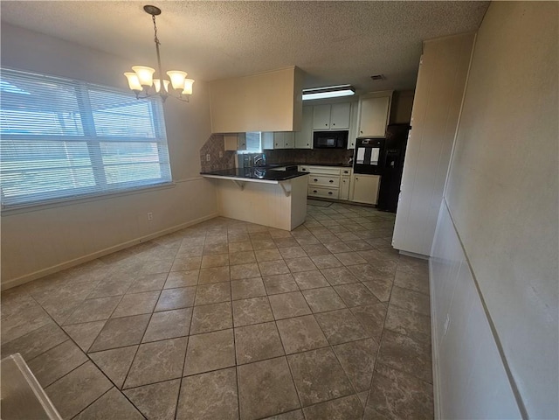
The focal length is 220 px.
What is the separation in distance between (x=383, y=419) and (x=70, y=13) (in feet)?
12.1

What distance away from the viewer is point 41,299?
6.76ft

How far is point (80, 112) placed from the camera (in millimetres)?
2504

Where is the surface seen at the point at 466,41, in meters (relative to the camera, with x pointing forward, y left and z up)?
(2.14, -1.84, 1.65)

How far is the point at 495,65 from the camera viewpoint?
1.30m

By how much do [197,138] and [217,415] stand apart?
3.75 meters

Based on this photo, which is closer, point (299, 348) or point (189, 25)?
point (299, 348)

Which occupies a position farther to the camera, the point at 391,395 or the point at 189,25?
the point at 189,25

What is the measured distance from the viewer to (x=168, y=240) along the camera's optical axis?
3.40m

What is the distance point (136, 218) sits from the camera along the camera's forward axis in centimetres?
320

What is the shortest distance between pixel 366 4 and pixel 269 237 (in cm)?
283

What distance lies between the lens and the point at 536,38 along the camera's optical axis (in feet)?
2.61

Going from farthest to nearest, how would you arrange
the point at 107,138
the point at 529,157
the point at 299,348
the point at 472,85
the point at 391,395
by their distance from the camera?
the point at 107,138, the point at 472,85, the point at 299,348, the point at 391,395, the point at 529,157

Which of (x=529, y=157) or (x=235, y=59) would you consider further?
(x=235, y=59)

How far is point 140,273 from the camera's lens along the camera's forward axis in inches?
98.3

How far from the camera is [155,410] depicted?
1198 millimetres

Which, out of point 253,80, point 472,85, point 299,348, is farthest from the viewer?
point 253,80

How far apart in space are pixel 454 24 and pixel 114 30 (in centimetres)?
320

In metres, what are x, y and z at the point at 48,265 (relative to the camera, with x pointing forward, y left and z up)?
(2.45, 2.60, -0.62)

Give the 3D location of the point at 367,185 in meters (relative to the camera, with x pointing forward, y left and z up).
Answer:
(5.01, -2.02, 0.57)

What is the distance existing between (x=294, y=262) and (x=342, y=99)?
13.8 ft

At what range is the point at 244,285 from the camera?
227 centimetres

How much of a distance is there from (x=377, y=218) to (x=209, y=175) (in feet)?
11.0
